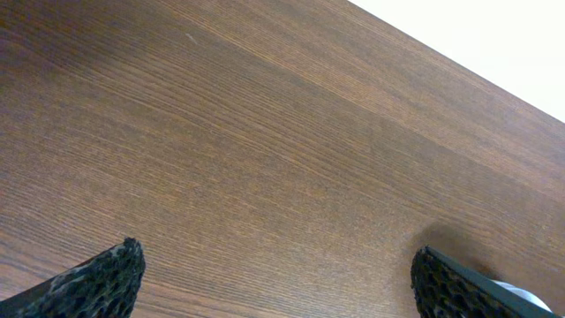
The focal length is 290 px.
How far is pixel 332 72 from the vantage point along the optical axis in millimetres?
348

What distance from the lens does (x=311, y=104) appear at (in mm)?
328

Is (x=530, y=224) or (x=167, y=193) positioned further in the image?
(x=530, y=224)

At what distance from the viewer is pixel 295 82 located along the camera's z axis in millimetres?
328

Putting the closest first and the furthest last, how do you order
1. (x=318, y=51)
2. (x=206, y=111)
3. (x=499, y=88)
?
(x=206, y=111) < (x=318, y=51) < (x=499, y=88)

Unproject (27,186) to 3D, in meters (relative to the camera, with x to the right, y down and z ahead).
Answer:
(-0.203, 0.022, 0.225)

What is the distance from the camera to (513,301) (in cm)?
6.1

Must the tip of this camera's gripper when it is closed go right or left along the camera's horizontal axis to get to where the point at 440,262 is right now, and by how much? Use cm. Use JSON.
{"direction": "right", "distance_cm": 4.7}

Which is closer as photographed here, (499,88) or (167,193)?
(167,193)

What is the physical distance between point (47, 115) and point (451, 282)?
0.306 m

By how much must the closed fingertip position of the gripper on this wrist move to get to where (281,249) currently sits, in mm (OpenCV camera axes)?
(-1, 53, 181)

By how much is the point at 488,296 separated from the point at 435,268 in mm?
21

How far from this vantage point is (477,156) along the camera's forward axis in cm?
39.0

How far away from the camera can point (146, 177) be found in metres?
0.254

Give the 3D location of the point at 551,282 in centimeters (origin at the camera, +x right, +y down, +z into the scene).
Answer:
(35.4, 16.2, 37.5)

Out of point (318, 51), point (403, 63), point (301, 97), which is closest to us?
point (301, 97)

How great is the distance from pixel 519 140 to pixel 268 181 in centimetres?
39.7

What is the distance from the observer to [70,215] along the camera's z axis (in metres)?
0.229

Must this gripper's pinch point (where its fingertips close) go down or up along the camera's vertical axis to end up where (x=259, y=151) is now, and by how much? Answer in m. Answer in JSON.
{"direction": "up", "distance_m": 0.042}

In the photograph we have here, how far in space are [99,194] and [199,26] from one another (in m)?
0.197

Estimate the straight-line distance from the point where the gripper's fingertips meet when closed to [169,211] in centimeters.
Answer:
18.8

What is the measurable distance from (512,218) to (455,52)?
0.246 metres

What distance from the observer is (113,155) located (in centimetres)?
25.0

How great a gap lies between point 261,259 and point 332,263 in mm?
74

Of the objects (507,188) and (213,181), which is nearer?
(213,181)

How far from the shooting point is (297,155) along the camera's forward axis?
1.006ft

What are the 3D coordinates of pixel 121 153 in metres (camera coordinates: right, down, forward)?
(-0.144, -0.006, 0.253)
